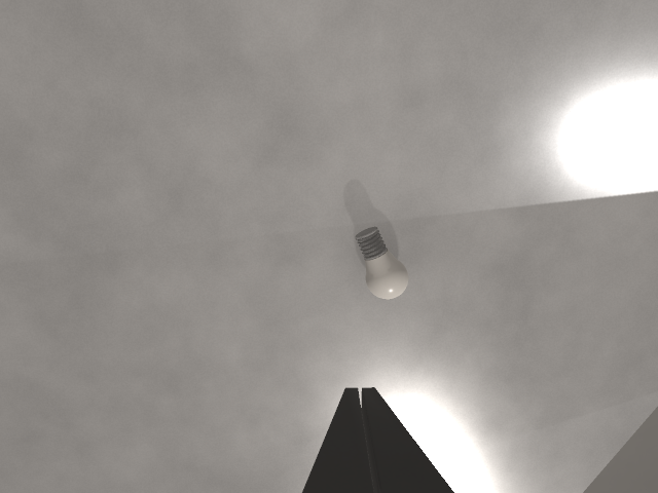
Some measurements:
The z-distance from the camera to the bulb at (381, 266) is 18.2 cm.
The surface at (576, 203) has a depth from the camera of 19.5 cm.
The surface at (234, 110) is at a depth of 18.2 cm.
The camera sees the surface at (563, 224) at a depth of 19.8 cm.
